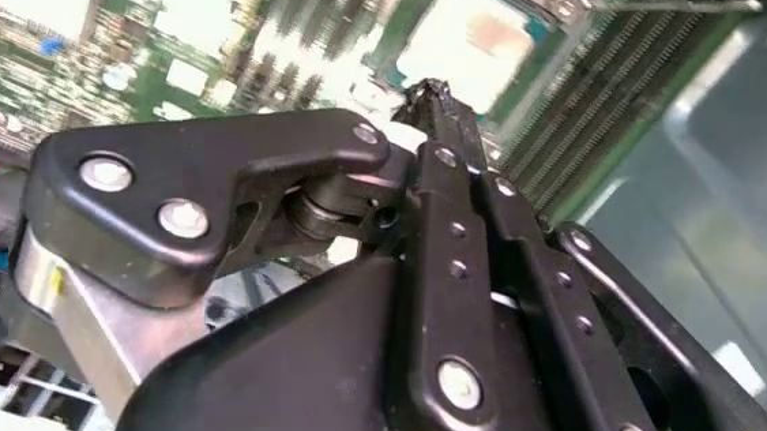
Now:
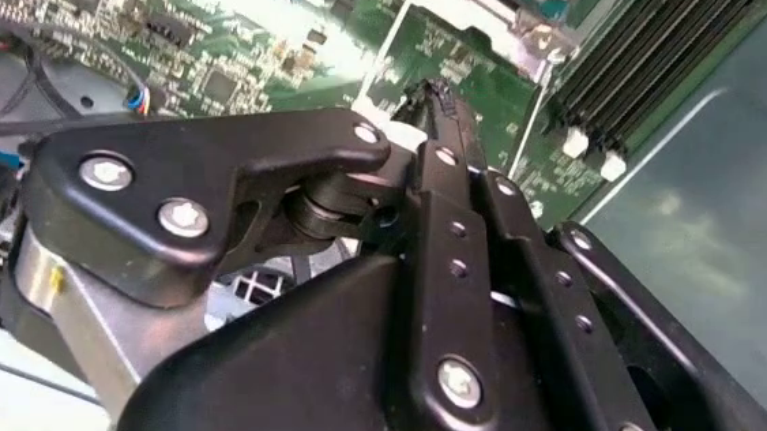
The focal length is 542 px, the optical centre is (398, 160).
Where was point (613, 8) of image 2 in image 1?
[526, 116]
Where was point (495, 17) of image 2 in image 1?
hidden
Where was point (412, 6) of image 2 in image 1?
hidden
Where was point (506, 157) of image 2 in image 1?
hidden
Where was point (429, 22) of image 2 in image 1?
hidden
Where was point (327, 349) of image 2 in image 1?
on the gripper
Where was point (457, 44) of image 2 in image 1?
hidden
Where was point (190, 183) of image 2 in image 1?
on the gripper
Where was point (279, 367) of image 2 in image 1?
on the gripper
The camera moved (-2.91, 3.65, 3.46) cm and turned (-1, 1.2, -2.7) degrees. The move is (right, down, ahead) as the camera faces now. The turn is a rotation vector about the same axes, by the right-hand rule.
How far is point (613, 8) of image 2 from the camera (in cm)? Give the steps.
Same point in image 1: (526, 116)
Lens distortion: small
With the camera's turn undone = (526, 116) rotated by (1, -1.2, 2.7) degrees = (516, 112)
Shift in y = 112 - 8 = 104 px
Pixels from centre = 112 - 160 = -48 px
Depth = (focal length * move down - pixels from centre * move ahead) / shift = (542 * 3.65 - (-48) * 3.46) / 104 = (1978.3 - (-166.08)) / 104 = 2144.38 / 104 = 20.6 cm
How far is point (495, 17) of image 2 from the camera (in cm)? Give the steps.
Same point in image 1: hidden, so can't triangulate
Estimated depth ~ 20.0 cm
